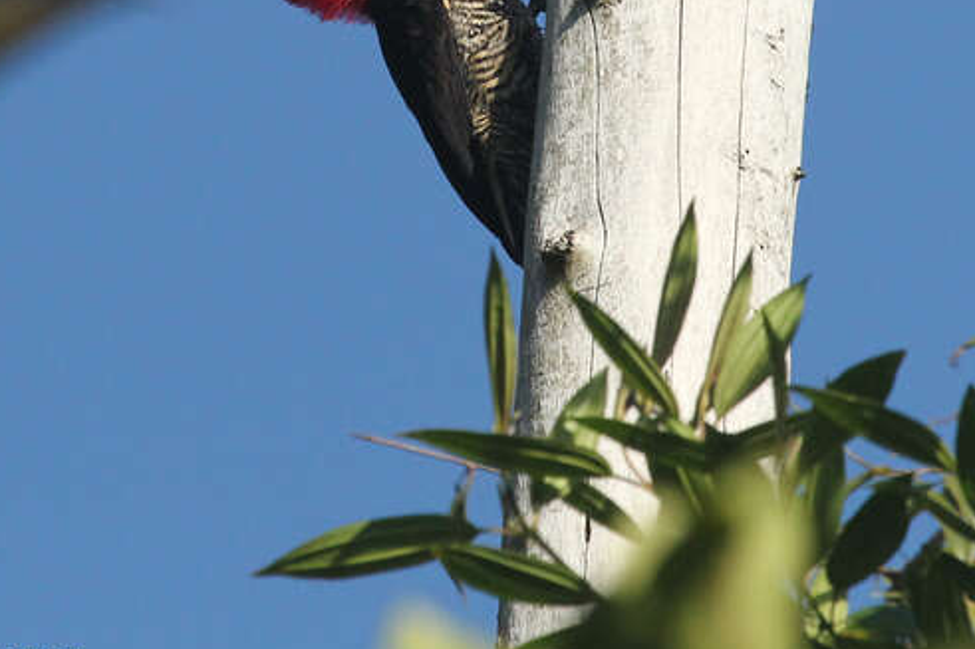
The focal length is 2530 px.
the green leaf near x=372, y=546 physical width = 2.2 centimetres
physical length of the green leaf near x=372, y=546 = 9.4 centimetres
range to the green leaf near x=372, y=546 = 107.1 centimetres
